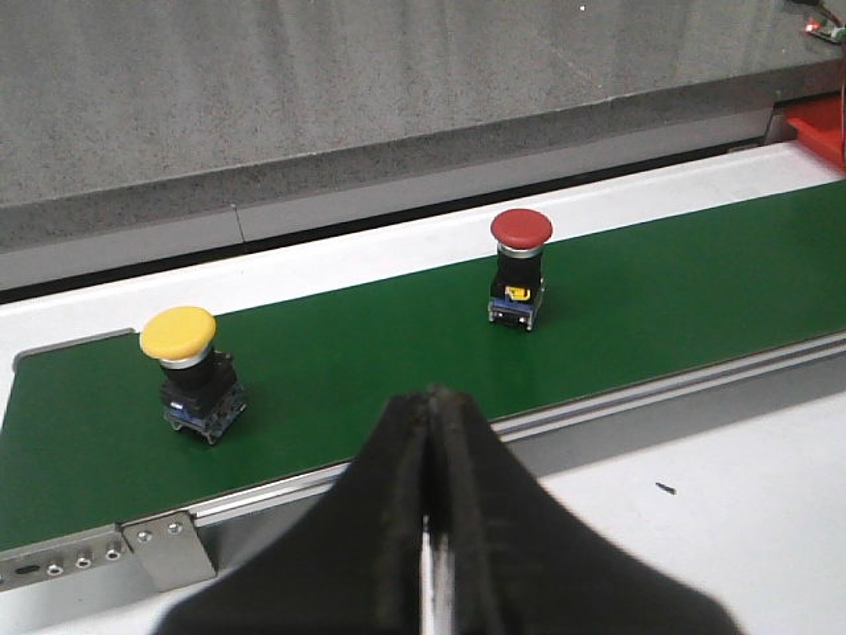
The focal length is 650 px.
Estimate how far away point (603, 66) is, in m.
0.700
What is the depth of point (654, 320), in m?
0.436
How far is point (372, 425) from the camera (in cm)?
38.3
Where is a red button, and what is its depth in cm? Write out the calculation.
Position in the image: (518, 228)
Endpoints: (492, 229), (551, 229)
Span in the image = 551 - 492 = 59 px
True span: about 3.6 cm
Depth = focal length * true span / span in the image = 650 * 3.6 / 59 = 39.7 cm
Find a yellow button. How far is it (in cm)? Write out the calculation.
Position in the image: (180, 331)
Endpoints: (142, 333), (213, 333)
Span in the image = 213 - 142 = 71 px
True span: about 3.6 cm
Depth = focal length * true span / span in the image = 650 * 3.6 / 71 = 33.0 cm
